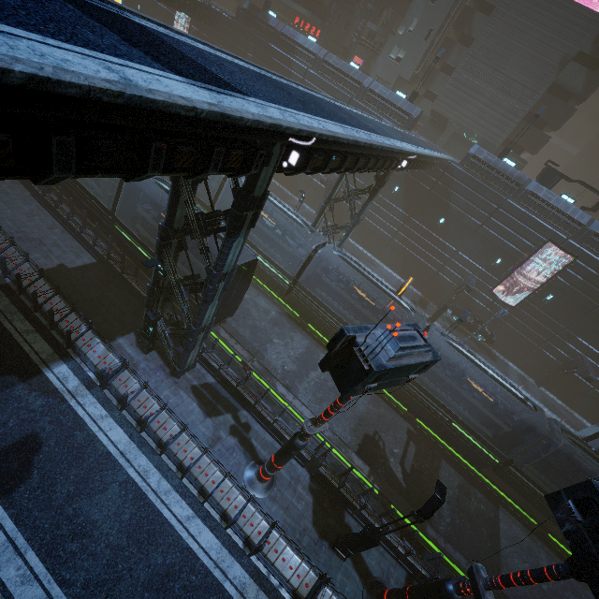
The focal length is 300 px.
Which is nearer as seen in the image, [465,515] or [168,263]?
[168,263]

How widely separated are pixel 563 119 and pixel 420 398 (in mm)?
37039

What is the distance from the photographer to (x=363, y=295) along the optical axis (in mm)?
18422

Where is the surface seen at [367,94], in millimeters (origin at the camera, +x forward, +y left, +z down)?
(30312, -6868, -20698)

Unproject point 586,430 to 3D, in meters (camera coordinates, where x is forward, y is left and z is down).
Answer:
(19.97, -19.13, 8.71)

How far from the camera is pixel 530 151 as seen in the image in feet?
119

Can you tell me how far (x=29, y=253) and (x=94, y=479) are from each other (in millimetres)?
11877

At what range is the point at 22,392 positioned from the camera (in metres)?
11.0

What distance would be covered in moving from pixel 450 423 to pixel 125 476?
56.5ft

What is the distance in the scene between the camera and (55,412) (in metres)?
11.0

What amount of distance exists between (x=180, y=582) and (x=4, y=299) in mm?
13185

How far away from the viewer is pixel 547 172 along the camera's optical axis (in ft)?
88.8

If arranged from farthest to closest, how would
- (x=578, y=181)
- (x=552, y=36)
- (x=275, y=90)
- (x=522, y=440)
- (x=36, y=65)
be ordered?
(x=552, y=36) → (x=578, y=181) → (x=522, y=440) → (x=275, y=90) → (x=36, y=65)

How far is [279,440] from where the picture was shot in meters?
13.9

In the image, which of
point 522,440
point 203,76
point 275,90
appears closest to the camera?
point 203,76

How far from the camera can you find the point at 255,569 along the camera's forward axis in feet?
34.2

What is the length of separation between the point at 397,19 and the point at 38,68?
53.8m

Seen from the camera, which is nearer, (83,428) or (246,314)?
(83,428)

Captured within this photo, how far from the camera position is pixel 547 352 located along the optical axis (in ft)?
97.2

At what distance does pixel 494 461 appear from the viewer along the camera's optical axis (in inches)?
695

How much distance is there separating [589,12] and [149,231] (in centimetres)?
4381

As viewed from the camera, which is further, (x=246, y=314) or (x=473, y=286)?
(x=473, y=286)

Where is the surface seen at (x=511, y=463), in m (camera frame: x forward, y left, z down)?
(17.23, -12.20, 9.45)
